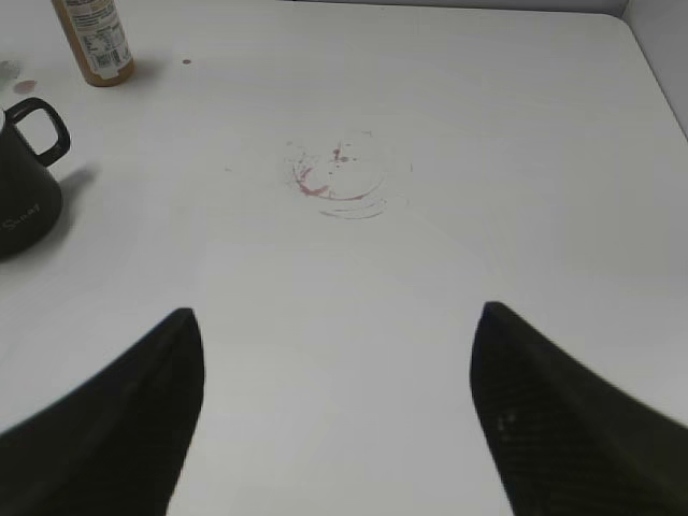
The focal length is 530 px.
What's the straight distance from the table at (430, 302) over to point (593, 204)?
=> 6.7 inches
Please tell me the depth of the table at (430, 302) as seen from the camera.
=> 14.7 inches
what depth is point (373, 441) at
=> 12.4 inches
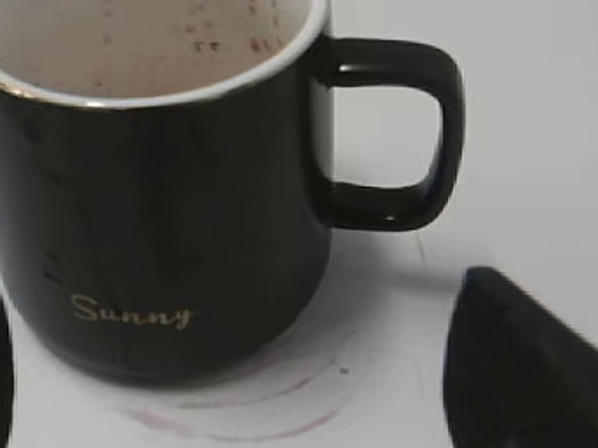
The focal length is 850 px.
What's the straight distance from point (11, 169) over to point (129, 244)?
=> 1.1 inches
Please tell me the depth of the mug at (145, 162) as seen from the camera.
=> 6.3 inches
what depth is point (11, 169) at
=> 6.7 inches
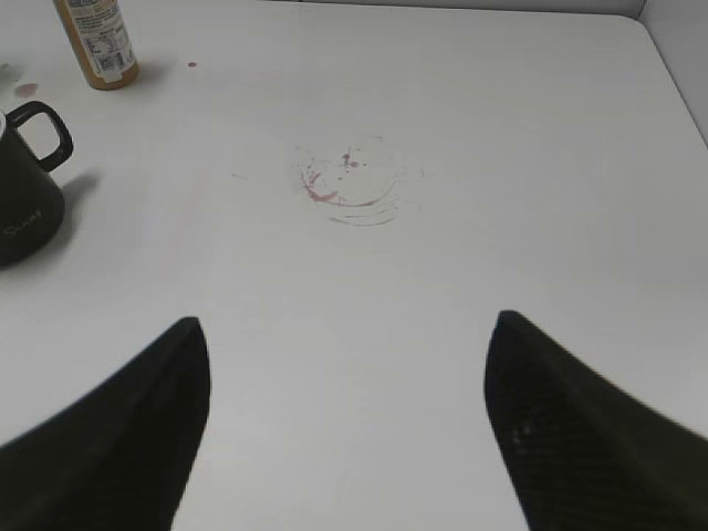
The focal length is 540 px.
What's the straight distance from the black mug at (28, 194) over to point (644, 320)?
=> 17.0 inches
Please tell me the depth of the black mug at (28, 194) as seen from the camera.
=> 15.0 inches
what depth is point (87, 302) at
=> 14.9 inches
